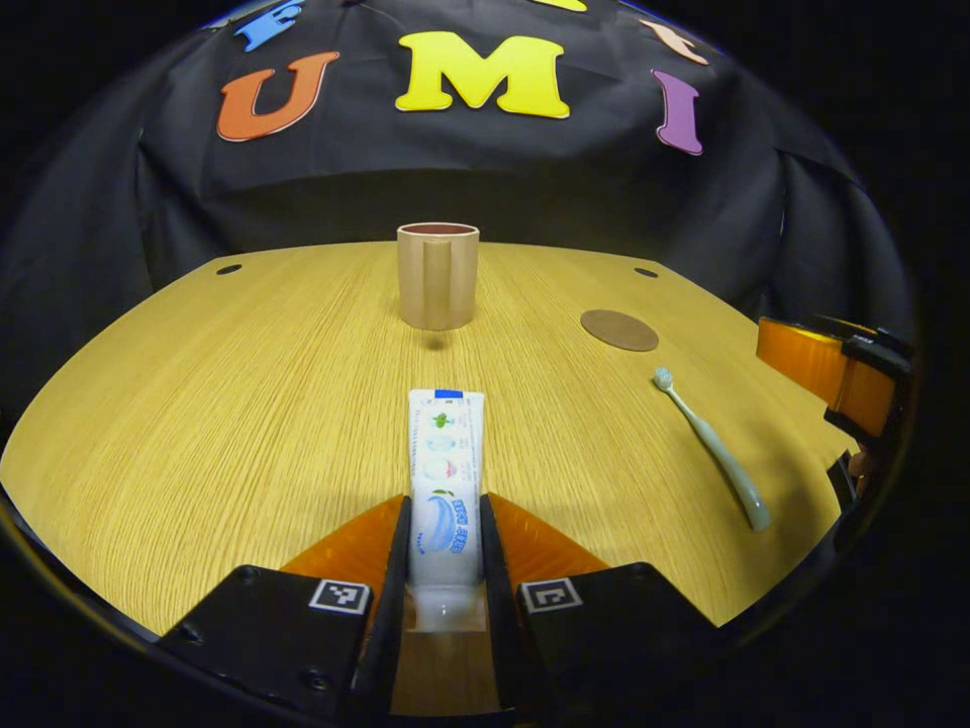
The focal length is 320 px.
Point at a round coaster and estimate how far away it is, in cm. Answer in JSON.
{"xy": [624, 332], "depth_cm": 30.8}
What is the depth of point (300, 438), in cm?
18.2
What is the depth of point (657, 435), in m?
0.19
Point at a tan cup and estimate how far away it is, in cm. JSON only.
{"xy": [435, 244], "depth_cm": 23.8}
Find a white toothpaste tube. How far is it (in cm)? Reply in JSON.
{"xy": [445, 559], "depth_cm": 11.0}
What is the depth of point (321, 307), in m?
0.33
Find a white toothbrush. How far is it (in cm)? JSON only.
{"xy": [705, 436], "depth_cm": 17.6}
